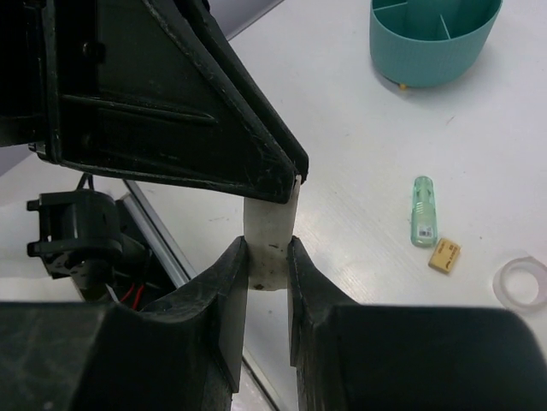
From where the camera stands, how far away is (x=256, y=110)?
123 millimetres

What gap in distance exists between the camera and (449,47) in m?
0.380

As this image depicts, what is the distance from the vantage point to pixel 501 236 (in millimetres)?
368

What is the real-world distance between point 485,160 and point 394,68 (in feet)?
0.535

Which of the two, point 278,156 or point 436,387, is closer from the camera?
point 436,387

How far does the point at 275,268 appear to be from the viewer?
13.9 centimetres

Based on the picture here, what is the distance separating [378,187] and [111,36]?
0.362 metres

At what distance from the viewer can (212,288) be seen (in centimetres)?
8.8

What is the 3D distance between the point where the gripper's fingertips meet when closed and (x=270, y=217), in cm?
2.2

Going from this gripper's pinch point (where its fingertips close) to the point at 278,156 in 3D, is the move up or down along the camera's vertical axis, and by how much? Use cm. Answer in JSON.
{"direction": "up", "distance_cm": 3.5}

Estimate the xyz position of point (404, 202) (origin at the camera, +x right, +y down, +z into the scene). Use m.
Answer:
(0.150, -0.001, 0.405)

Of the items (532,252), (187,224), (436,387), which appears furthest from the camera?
(187,224)

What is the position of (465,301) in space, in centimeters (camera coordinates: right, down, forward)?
(19.4, 10.4, 35.0)

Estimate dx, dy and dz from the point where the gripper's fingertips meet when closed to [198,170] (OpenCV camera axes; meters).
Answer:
(-0.023, -0.030, -0.033)

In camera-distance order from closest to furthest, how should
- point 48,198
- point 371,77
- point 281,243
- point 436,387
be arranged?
point 436,387, point 281,243, point 48,198, point 371,77

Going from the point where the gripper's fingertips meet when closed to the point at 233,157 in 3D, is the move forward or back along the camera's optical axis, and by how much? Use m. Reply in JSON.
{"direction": "back", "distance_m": 0.036}

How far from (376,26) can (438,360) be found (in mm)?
461

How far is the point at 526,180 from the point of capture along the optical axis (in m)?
0.386

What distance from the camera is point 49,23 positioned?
96 millimetres

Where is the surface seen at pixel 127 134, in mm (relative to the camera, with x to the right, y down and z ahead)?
(-52, -24, 114)

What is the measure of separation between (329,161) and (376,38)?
0.550 feet

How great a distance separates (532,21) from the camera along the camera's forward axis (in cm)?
47.4

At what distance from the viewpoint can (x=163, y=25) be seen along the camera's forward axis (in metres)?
0.101

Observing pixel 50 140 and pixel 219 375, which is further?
pixel 50 140

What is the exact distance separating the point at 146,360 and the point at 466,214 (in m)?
0.417

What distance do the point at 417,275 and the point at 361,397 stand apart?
0.375 metres

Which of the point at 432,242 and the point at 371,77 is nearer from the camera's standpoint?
the point at 432,242
